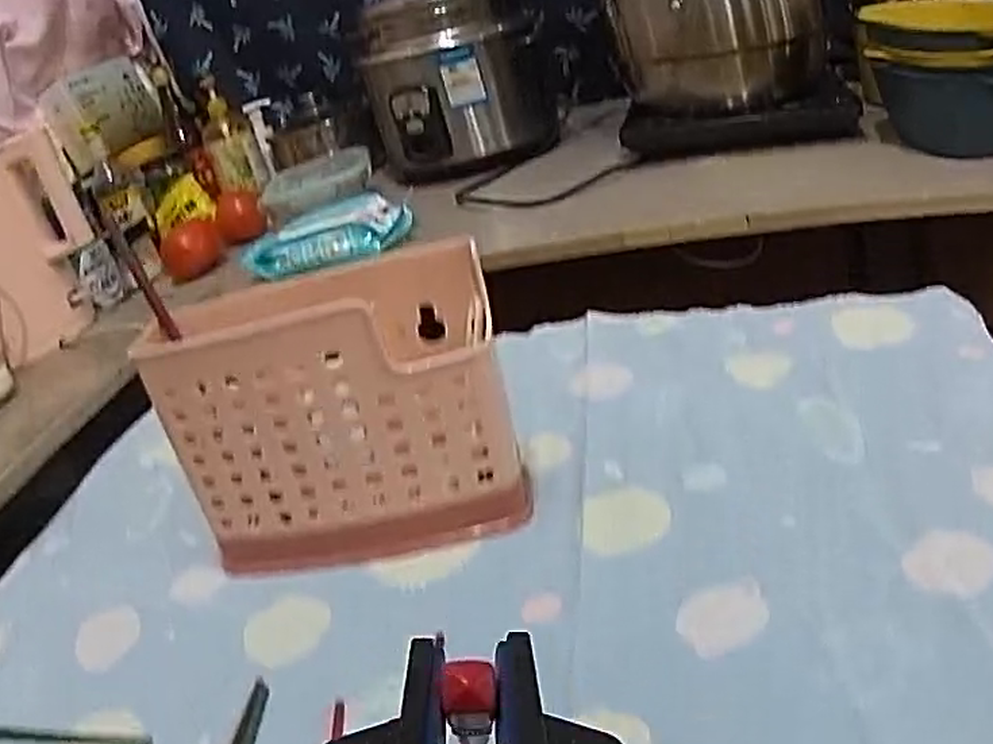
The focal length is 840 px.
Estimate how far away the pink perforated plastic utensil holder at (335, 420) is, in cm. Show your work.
Physical size ≈ 15.9 cm
Opposite edges: (298, 279), (367, 560)
Size in the image = √((367 - 298)² + (560 - 279)²) = 289 px
Depth = focal length · physical size / size in the image = 840 · 15.9 / 289 = 46.2 cm
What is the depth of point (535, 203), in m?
0.871
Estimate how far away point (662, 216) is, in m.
0.747
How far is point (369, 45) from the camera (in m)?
1.006
